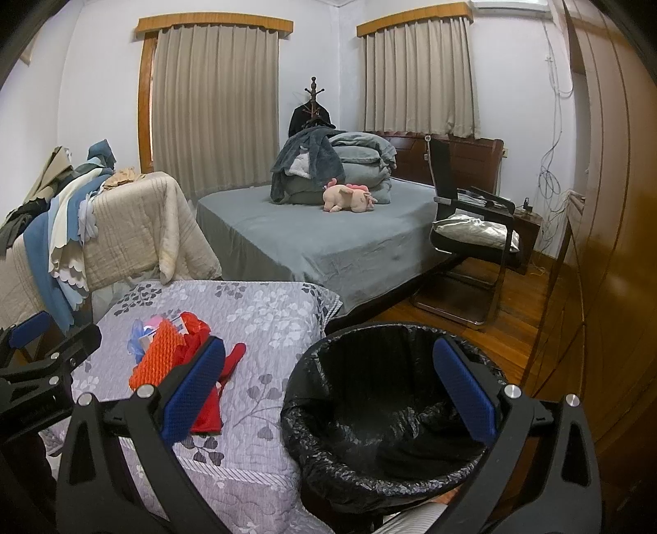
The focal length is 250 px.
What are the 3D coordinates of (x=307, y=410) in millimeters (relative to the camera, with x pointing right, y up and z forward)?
(-30, -198, 312)

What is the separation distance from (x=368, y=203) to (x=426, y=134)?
1.52 meters

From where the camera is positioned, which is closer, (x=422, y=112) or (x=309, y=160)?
(x=309, y=160)

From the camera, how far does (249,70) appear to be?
6.724ft

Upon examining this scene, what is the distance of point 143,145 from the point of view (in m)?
1.77

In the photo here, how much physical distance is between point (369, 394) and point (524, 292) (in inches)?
65.63

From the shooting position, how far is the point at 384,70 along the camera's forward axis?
220.0cm

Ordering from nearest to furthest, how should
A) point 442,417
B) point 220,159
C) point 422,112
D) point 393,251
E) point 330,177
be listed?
point 442,417, point 393,251, point 330,177, point 422,112, point 220,159

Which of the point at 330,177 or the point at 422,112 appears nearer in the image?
the point at 330,177

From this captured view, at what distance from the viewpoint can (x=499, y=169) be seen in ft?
5.90

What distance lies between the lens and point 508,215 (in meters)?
0.87

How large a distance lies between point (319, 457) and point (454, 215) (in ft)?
4.76

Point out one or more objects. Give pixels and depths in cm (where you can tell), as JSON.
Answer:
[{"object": "wooden wardrobe", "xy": [608, 247]}, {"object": "black-lined trash bin", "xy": [390, 403], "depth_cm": 44.3}]

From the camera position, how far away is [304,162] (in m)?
1.51

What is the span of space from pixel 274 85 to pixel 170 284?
2.77 m

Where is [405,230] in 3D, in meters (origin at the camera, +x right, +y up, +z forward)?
(0.378, 0.196, 1.215)

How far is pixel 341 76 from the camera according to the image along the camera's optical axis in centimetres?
274.5

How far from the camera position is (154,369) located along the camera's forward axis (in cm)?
28.0
